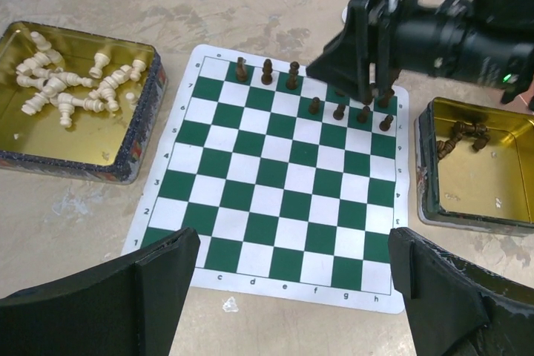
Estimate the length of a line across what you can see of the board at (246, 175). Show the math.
Real span: about 33.1 cm
Edge pixels: (156, 156), (406, 209)
Apparent span = sqrt((406 - 156)^2 + (209 - 156)^2) = 256 px
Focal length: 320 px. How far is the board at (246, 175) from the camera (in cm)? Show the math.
Distance from the camera = focal length * real span / apparent span = 320 * 33.1 / 256 = 41.4 cm
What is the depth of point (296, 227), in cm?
39.4
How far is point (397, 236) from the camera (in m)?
0.146
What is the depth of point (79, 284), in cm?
7.9
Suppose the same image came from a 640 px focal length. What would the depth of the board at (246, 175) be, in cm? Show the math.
Distance from the camera = focal length * real span / apparent span = 640 * 33.1 / 256 = 82.8 cm
